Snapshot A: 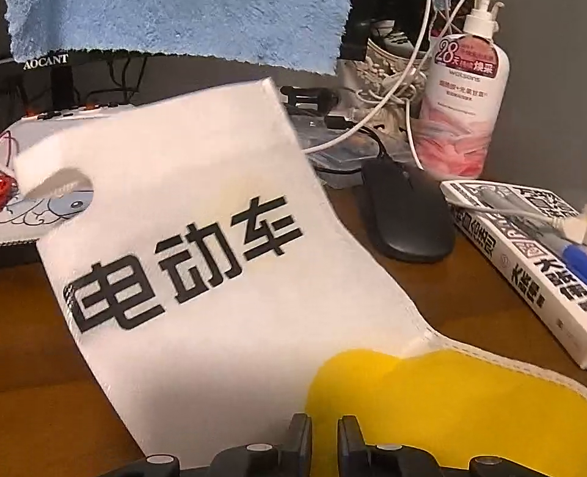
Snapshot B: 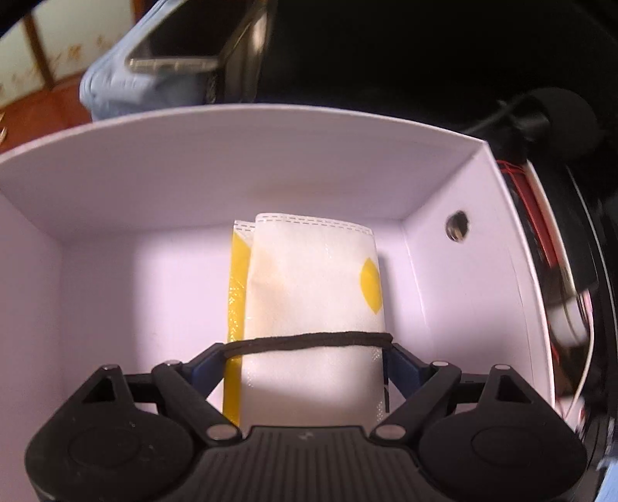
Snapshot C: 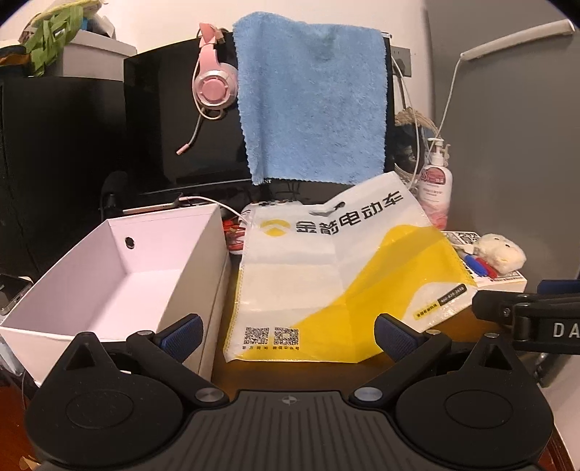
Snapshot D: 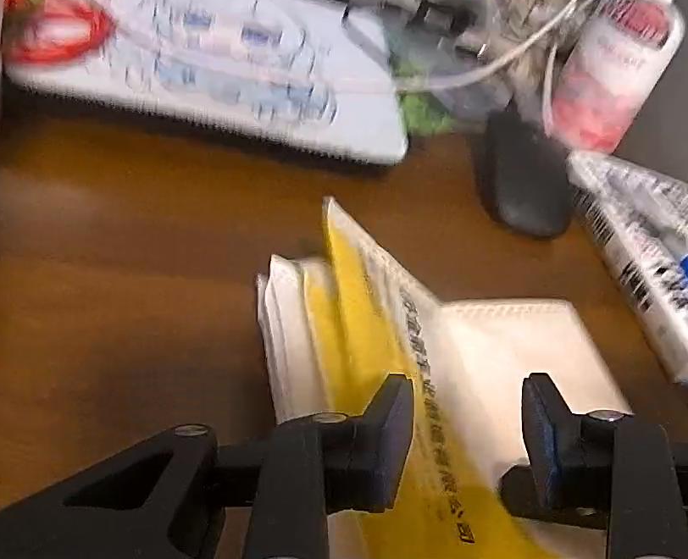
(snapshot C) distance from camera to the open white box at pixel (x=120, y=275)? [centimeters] 40.7 centimeters
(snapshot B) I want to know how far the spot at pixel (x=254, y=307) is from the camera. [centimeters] 13.1 centimeters
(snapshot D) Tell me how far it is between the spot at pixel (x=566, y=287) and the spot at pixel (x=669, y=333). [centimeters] 6.3 centimeters
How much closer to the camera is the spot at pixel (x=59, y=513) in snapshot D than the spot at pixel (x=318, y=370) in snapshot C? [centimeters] 18.3 centimeters
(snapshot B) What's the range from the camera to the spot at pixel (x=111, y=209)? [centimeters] 14.6 centimeters
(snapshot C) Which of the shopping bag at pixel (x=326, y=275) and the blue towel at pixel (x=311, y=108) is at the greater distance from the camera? The blue towel
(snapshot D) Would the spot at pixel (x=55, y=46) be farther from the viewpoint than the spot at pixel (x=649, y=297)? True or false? False
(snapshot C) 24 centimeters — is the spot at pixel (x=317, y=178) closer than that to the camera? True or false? False
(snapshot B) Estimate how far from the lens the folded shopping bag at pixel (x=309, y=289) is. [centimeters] 13.7 centimeters
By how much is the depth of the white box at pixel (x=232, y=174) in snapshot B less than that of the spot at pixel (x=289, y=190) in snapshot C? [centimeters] 48.9 centimeters
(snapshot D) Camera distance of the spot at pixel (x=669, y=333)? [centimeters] 30.2 centimeters
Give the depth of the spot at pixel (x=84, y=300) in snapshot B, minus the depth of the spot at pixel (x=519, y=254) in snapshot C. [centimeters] -14.6 centimeters
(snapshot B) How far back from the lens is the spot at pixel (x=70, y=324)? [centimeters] 14.9 centimeters
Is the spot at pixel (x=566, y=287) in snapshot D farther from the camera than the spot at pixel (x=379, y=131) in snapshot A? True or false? False
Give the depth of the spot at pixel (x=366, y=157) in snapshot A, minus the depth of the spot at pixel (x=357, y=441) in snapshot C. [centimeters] 31.6 centimeters
